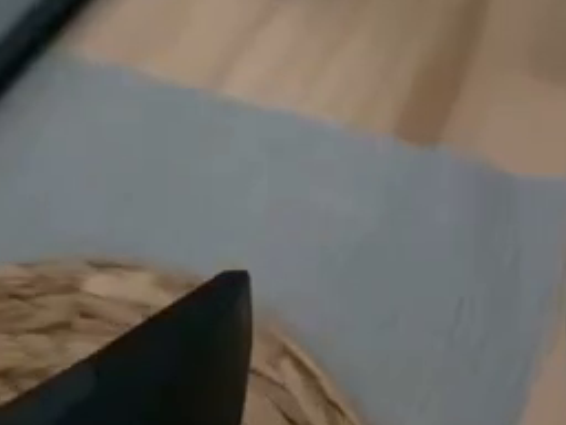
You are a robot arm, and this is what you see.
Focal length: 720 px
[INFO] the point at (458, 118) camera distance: 0.406 m.
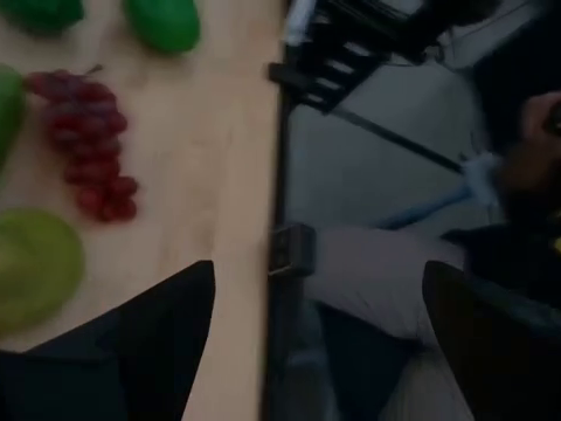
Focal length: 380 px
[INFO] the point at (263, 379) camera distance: 0.339 m.
